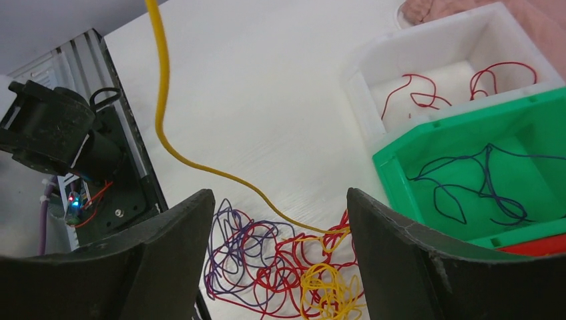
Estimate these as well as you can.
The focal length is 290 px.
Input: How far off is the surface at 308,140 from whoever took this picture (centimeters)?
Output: 37.9
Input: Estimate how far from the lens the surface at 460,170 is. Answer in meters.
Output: 0.324
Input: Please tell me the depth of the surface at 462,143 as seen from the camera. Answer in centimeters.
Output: 30.9
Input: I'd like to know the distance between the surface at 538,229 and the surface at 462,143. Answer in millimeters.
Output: 110
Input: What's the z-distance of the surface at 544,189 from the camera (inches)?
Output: 11.9
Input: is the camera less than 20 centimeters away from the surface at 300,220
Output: no
